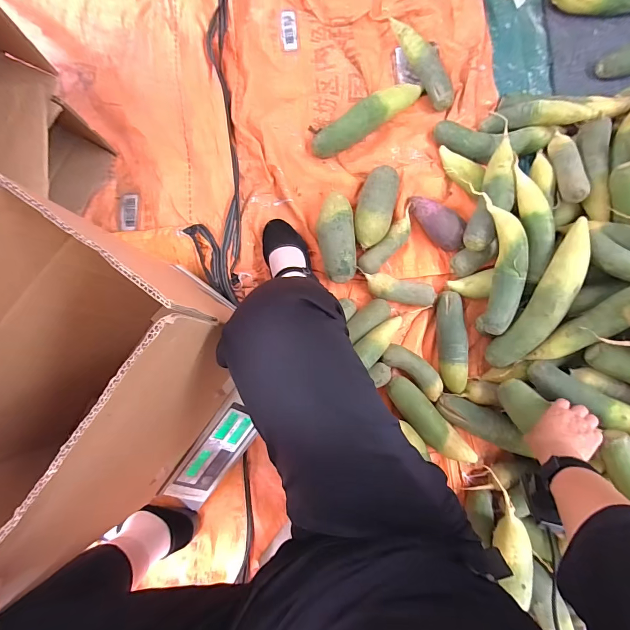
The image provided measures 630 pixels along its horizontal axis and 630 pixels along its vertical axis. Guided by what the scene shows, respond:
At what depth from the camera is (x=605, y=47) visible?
80.6 centimetres

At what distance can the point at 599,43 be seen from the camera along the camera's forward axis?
0.81 m

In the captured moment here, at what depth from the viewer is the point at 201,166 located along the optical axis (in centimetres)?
75.7

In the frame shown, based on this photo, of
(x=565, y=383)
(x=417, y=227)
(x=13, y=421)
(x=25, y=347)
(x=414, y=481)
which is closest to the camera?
(x=414, y=481)

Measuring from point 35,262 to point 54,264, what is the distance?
0.055ft

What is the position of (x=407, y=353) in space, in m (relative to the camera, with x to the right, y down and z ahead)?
(0.184, 0.078, 0.672)

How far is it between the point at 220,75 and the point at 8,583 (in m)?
0.88

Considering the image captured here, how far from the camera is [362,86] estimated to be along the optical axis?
773mm

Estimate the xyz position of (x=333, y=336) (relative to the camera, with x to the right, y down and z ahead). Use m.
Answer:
(0.017, 0.020, 0.306)

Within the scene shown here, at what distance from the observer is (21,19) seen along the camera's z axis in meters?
0.80

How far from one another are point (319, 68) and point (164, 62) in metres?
0.34

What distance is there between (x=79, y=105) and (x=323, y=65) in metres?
0.56

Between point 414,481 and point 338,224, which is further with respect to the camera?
point 338,224

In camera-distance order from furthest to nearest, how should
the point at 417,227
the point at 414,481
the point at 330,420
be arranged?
the point at 417,227, the point at 414,481, the point at 330,420

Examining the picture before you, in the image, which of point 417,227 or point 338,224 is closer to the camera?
point 338,224

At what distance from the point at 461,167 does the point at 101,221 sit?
789 mm

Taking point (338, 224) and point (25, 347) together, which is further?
point (338, 224)

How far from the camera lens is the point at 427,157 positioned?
77.0cm

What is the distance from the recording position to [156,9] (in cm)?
81.7

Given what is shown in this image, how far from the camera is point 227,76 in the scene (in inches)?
30.54

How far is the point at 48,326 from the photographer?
407 millimetres

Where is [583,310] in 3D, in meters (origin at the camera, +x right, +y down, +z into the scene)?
(0.489, -0.007, 0.612)

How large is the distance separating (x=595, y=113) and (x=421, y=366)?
59.8 centimetres
